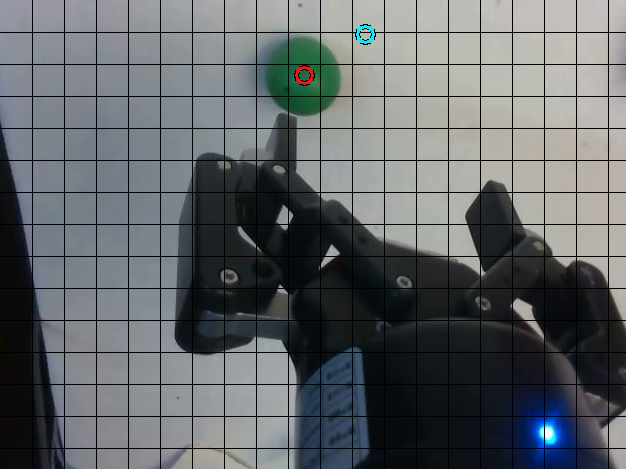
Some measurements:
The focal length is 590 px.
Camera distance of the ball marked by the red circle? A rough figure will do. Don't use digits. Thirty-three centimetres
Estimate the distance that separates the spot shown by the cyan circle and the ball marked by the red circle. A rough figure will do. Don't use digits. Five centimetres
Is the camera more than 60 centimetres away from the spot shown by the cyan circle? No
